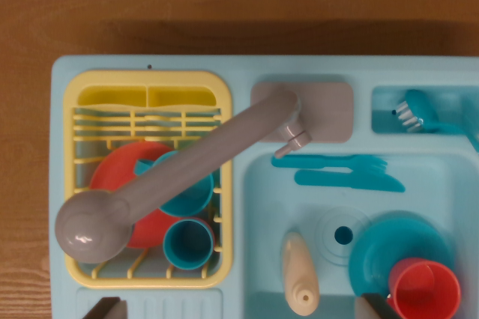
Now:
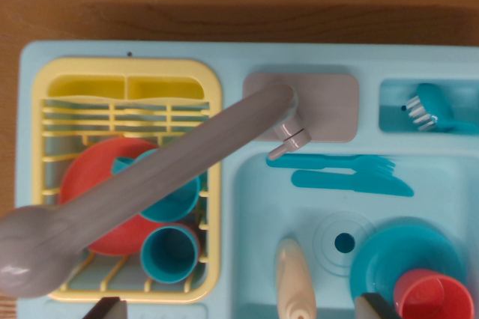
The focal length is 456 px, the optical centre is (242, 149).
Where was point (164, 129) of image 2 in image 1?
[179, 134]
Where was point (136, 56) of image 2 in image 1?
[156, 68]
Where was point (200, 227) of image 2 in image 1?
[214, 220]
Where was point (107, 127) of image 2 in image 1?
[128, 133]
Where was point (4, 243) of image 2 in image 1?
[76, 218]
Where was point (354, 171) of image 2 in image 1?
[350, 170]
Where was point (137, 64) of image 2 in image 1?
[157, 76]
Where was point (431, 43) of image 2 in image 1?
[419, 53]
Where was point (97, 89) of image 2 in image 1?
[120, 98]
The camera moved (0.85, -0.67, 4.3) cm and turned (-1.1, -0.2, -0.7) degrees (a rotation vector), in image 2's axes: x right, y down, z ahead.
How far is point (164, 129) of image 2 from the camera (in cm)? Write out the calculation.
In image 1: (179, 134)
Lens distortion: small
With the camera's turn undone = (179, 134) rotated by (1.1, 0.2, 0.7) degrees = (181, 124)
Parallax in x = 181 - 164 = 17 px
Pixels from centre = 181 - 242 = -61 px
Depth = (focal length · move right - pixels from centre · move ahead) / parallax = (456 · 0.85 - (-61) · 4.3) / 17 = (387.6 - (-262.3)) / 17 = 649.9 / 17 = 38.2 cm
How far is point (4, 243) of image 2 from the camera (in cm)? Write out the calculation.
In image 1: (76, 218)
Lens distortion: small
With the camera's turn undone = (76, 218) rotated by (1.1, 0.2, 0.7) degrees = (77, 207)
Parallax in x = 77 - 4 = 73 px
Pixels from centre = 77 - 242 = -165 px
Depth = (focal length · move right - pixels from centre · move ahead) / parallax = (456 · 0.85 - (-165) · 4.3) / 73 = (387.6 - (-709.5)) / 73 = 1097.1 / 73 = 15.0 cm
